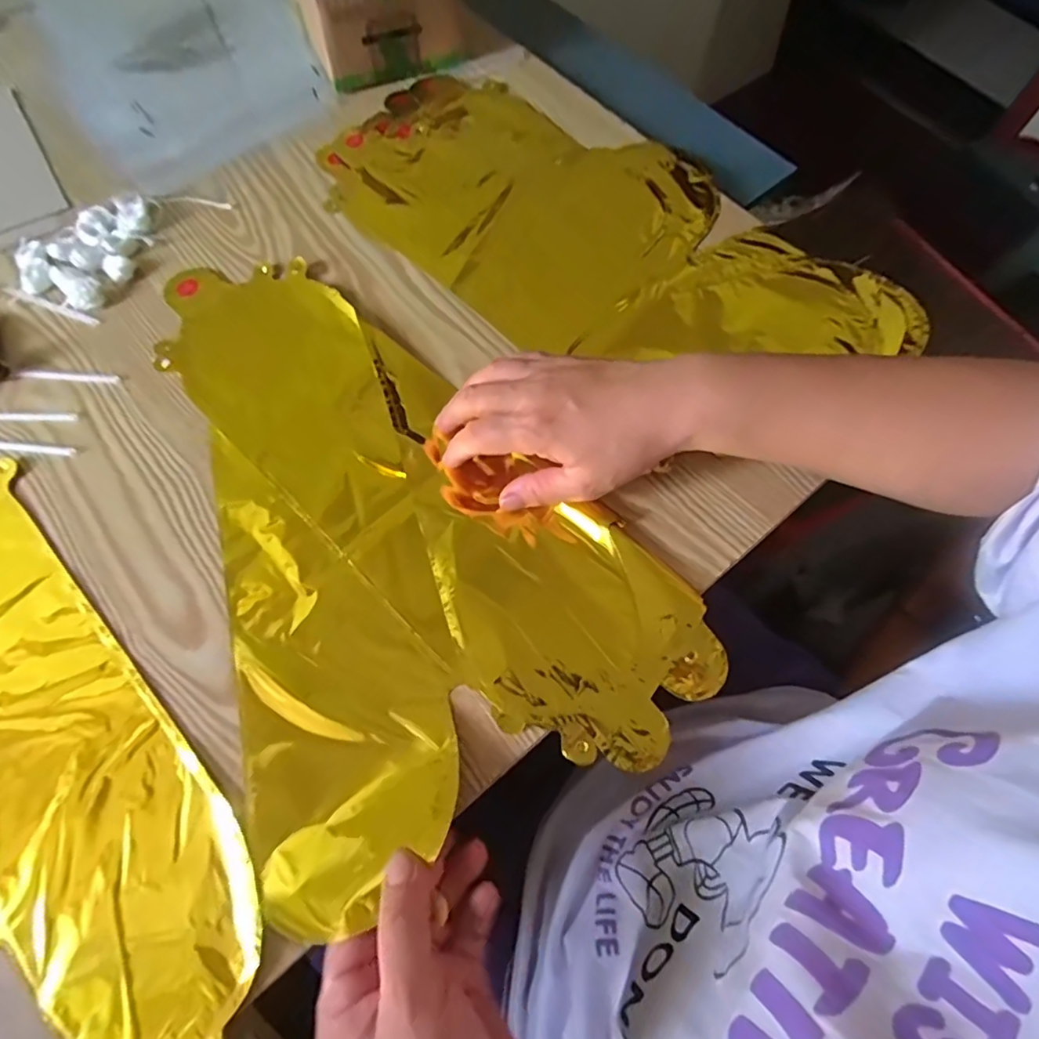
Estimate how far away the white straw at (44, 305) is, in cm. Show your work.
Edge pixels: (0, 288), (99, 323)
True size ≈ 7.6 cm
Size in the image = √((99 − 0)² + (323 − 288)²) = 105 px
Focal length ≈ 580 px
Depth = focal length × true size / size in the image = 580 × 7.6 / 105 = 42.0 cm
